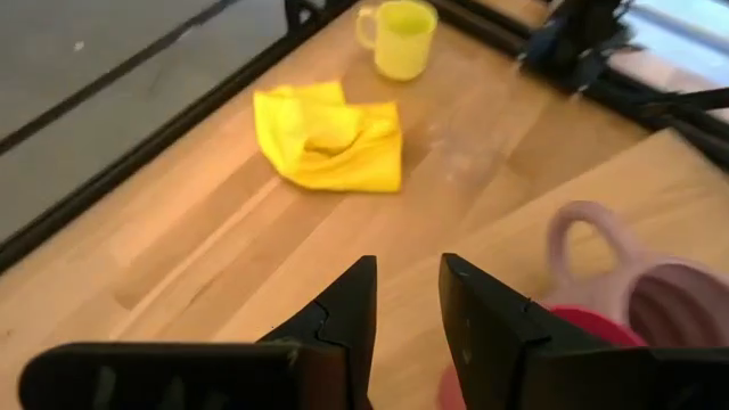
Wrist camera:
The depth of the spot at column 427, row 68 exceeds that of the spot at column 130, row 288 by 7.3in.
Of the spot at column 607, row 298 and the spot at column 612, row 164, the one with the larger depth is the spot at column 612, row 164.
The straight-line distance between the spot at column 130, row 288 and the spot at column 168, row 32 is 74.1in.
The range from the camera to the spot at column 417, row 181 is 20.1in.
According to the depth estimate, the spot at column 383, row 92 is 22.9in from the camera.
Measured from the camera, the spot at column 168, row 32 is 72.9in away.
